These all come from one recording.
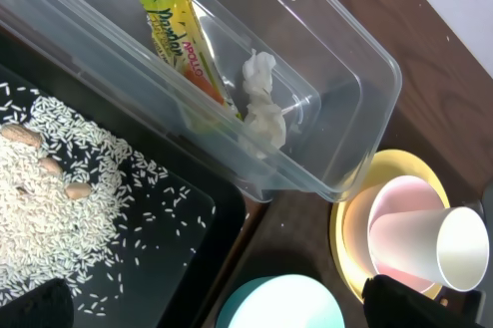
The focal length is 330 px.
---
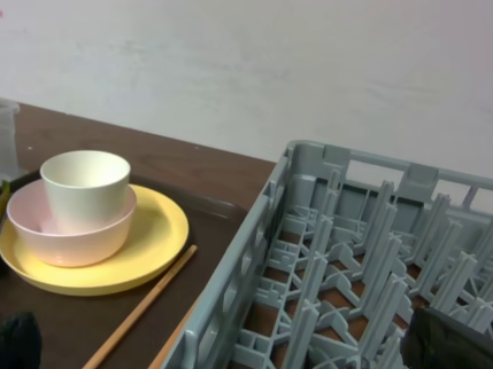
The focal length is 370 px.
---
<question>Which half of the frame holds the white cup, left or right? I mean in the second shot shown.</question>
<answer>left</answer>
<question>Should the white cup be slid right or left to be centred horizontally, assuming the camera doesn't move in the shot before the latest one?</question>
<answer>left</answer>
